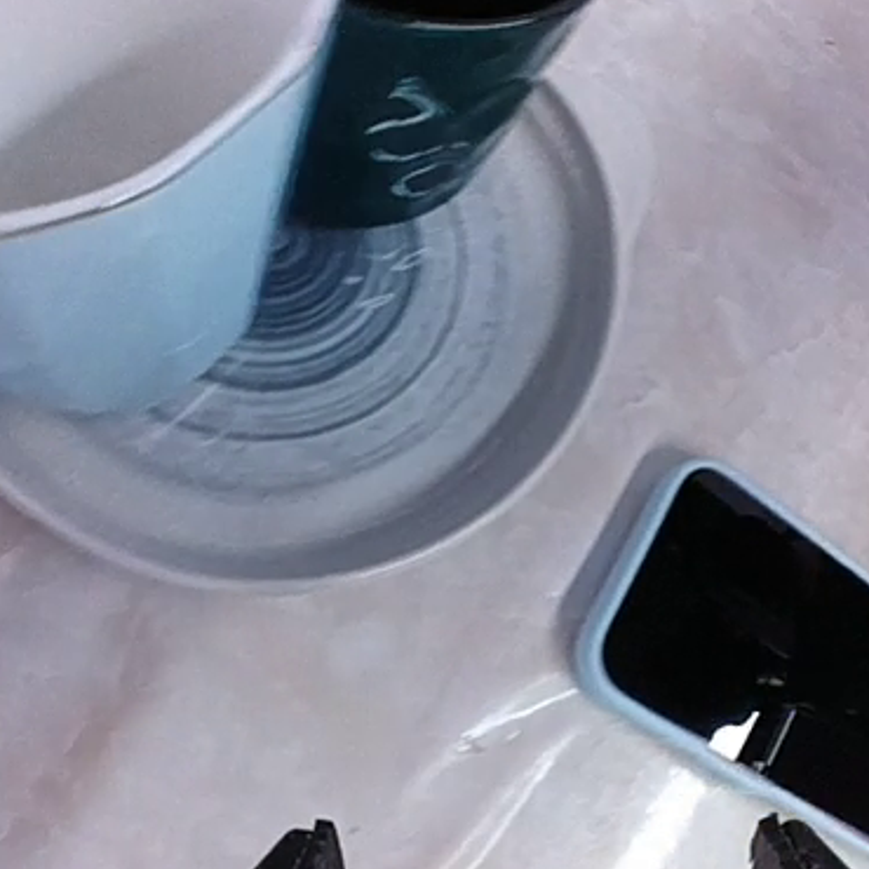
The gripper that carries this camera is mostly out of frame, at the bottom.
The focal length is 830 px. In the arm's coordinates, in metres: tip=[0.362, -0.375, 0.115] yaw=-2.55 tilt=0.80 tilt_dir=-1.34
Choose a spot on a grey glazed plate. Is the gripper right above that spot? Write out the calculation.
Grey glazed plate: pixel (416, 367)
Where the gripper would land: (394, 782)
Offset right in the image ≈ 0.002 m
Offset up in the image ≈ 0.103 m
Image right, in the arm's axes = (cos(yaw), sin(yaw)) = (cos(-2.55), sin(-2.55)) = (-0.830, -0.558)
Image up, in the arm's axes = (-sin(yaw), cos(yaw)) = (0.558, -0.830)
Move = offset right × image right + offset up × image up = 0.002 × (-0.830, -0.558) + 0.103 × (0.558, -0.830) = (0.056, -0.087) m
New position = tip + move = (0.362, -0.375) + (0.056, -0.087) = (0.418, -0.462) m
Length of the move = √(0.056² + (-0.087)²) = 0.103 m
Lined up (within 0.02 m)? 0.103 ≥ 0.02, so no
